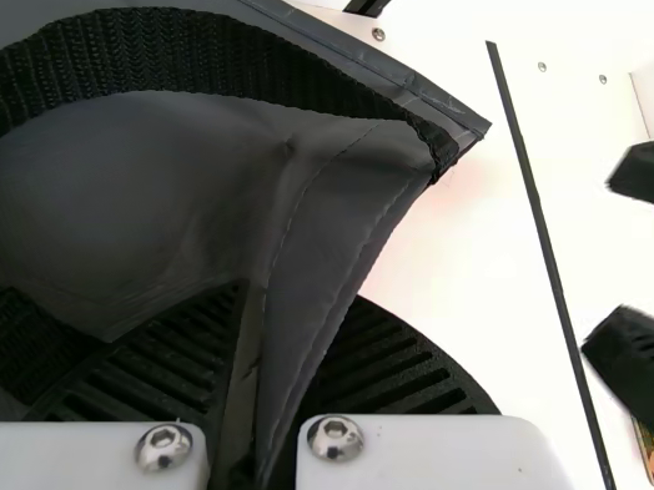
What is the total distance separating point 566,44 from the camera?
60.7cm

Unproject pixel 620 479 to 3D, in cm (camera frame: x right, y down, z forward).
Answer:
(29.7, 23.7, 49.4)

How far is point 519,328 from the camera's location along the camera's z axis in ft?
1.549

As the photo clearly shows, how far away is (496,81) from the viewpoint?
550mm

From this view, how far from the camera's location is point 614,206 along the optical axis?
0.614 metres

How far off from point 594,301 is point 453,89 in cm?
28.1

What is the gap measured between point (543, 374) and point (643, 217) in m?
0.311

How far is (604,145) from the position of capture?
640mm

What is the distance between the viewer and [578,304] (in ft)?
1.735

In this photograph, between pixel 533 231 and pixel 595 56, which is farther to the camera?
pixel 595 56

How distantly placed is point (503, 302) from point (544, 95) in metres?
0.282

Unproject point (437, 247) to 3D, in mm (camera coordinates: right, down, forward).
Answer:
(99, 2, 441)

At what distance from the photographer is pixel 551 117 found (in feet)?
1.935

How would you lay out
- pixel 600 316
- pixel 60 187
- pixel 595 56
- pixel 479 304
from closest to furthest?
pixel 60 187 < pixel 479 304 < pixel 600 316 < pixel 595 56

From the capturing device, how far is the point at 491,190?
19.68 inches

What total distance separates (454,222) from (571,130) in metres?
0.261

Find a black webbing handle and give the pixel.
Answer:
(182, 52)

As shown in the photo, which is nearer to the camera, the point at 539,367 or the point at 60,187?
the point at 60,187
